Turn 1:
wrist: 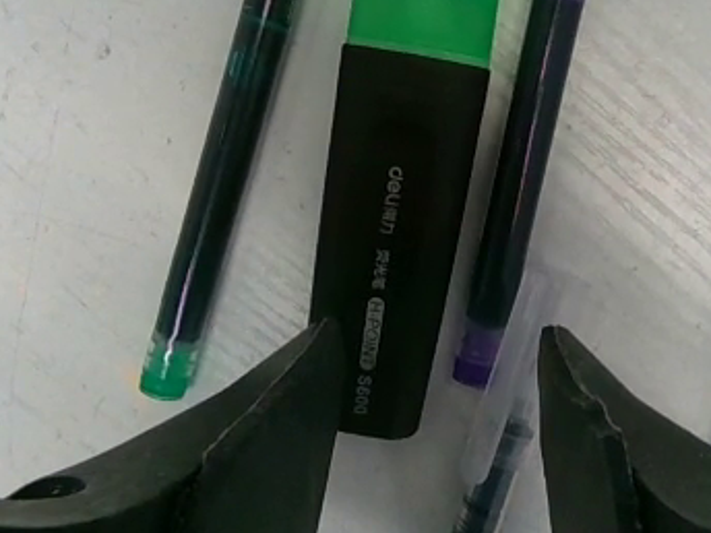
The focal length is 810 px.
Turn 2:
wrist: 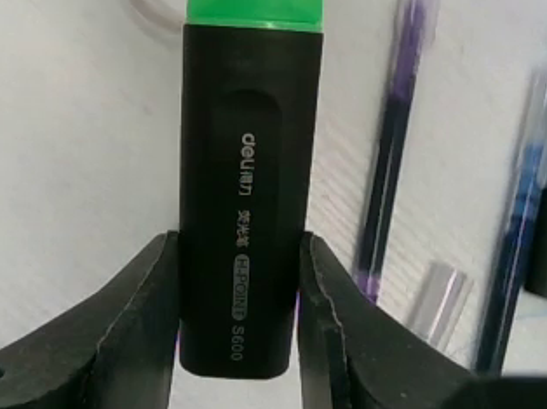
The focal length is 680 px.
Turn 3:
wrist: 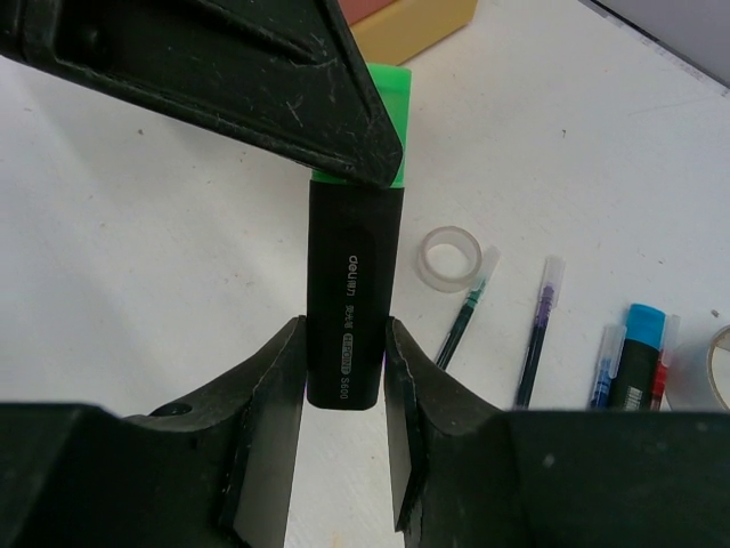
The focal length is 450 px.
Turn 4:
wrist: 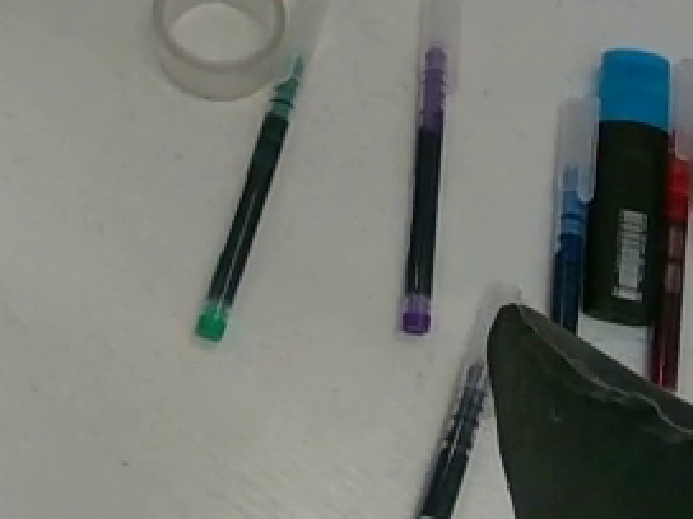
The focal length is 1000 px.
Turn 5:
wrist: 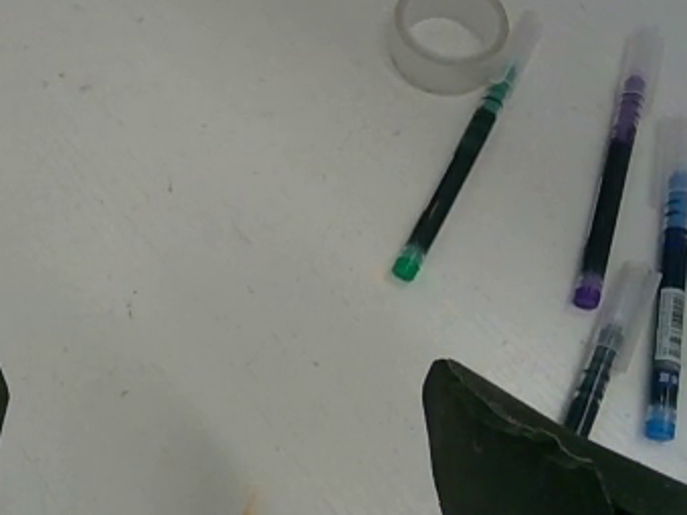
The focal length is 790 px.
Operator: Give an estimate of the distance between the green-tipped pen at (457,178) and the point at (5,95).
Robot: roughly 20.1 cm
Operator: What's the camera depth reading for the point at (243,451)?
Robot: roughly 27.9 cm
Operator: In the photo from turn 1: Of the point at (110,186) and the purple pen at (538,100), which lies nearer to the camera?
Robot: the purple pen at (538,100)
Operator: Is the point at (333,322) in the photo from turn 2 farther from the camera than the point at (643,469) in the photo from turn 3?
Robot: yes
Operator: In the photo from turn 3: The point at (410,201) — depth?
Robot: roughly 39.7 cm
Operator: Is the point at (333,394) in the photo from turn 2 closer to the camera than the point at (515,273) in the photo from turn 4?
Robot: yes
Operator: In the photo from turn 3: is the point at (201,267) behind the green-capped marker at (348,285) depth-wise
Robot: yes
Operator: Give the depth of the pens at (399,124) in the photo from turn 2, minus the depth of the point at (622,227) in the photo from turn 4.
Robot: -11.0 cm
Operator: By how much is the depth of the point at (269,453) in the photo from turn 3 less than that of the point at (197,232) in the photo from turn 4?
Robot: 26.3 cm
